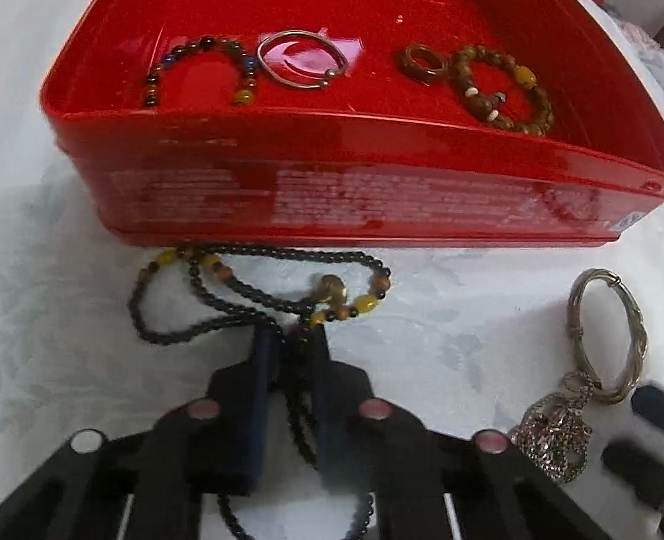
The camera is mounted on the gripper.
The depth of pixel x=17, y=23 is 0.15 m.
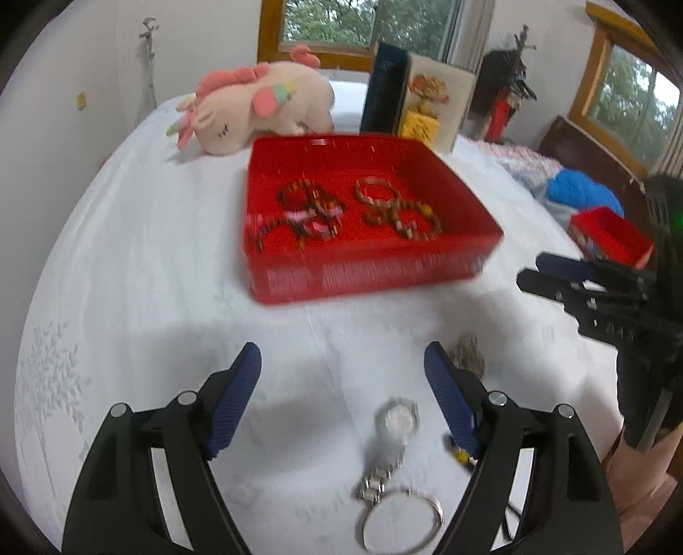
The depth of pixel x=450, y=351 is 0.22 m.
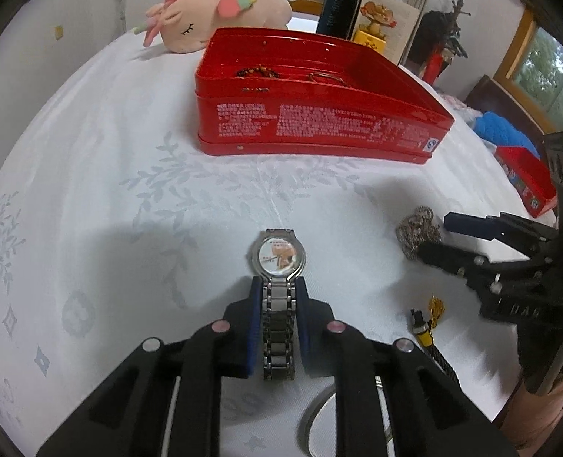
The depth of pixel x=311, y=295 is 0.13 m.
